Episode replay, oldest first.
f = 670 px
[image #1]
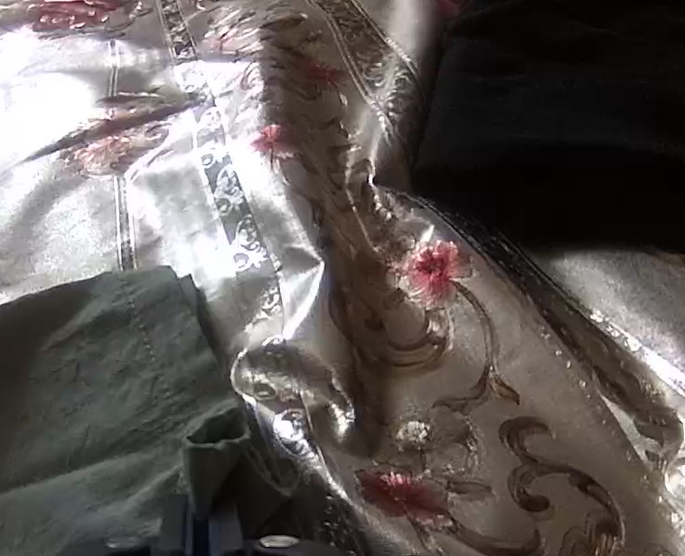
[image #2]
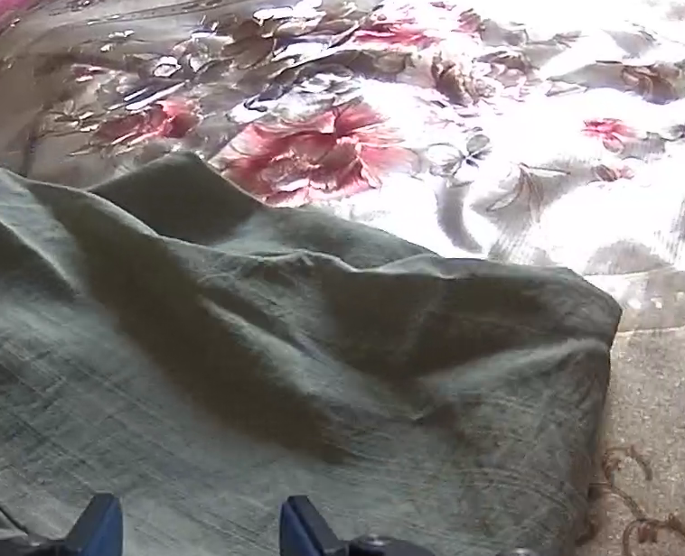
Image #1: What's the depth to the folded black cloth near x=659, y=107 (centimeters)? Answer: 28.4 cm.
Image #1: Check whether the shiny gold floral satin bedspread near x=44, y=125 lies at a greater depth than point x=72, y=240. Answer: Yep.
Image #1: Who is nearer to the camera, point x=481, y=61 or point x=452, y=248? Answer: Point x=452, y=248.
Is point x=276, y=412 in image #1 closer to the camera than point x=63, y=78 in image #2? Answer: Yep.
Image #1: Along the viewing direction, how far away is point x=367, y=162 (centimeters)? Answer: 30.4 cm.
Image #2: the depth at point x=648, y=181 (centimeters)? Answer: 30.7 cm.
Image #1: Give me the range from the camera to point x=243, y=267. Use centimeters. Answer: 25.4 cm.
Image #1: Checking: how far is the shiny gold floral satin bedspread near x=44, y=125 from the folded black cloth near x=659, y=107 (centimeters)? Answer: 35.0 cm.
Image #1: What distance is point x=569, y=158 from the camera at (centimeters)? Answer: 26.5 cm.
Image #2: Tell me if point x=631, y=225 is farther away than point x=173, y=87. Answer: Nope.
